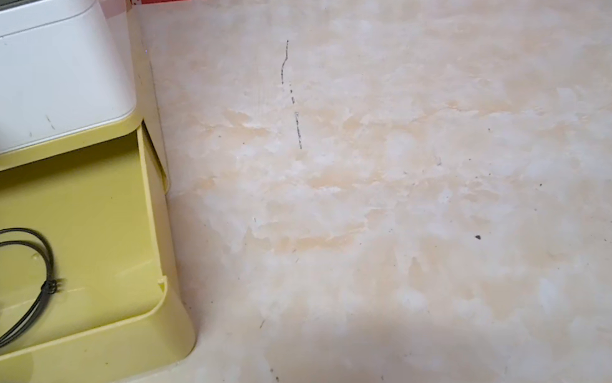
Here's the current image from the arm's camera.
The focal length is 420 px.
When you look at this photo, can you tell me which of the two, the surface at <381, 97> or the surface at <545, 196>, is positioned farther away from the camera that took it?
Answer:
surface at <381, 97>
How much distance lies between the surface at <263, 41> and the surface at <381, 97>, point to point (centimetres)? Digits only.
Answer:
14.3
Estimate, in the real 3D scene, the distance from the surface at <87, 268> to the surface at <586, 269>. [centimetres] Digits only.
Answer:
31.4
Which of the surface at <87, 268> and the surface at <263, 41> is the camera farther from?
Answer:
surface at <263, 41>
Now find how far the surface at <504, 243> is from the surface at <256, 169>. [centimetres] Digits only.
Answer:
17.7
How far into the scene is the surface at <256, 169>, counting from the camera (centimetres)? Digits only.
Answer:
32.9
What's the camera depth reading for the surface at <504, 243> (centimetres)? Digits only.
Answer:
28.1
Does the surface at <586, 269> fall at a range of less than 50 centimetres from the camera? (Y/N)
Answer:
Y.
